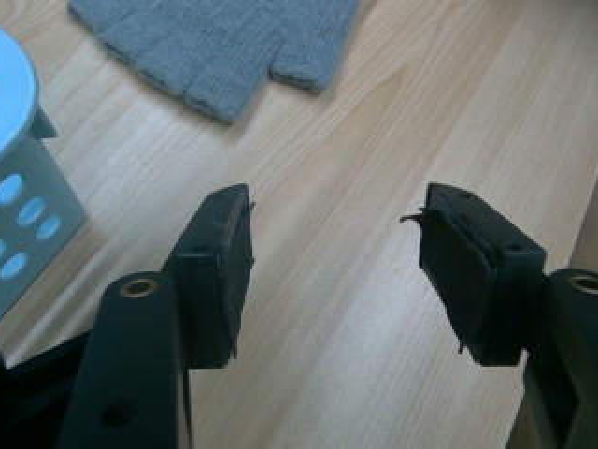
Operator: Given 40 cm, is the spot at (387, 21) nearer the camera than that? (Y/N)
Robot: Y
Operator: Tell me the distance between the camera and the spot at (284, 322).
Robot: 15.5 cm
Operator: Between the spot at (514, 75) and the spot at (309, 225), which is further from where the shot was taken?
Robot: the spot at (514, 75)
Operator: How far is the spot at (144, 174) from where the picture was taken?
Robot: 16.4 cm
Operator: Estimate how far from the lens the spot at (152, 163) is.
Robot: 16.7 cm
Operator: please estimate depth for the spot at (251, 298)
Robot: 15.6 cm
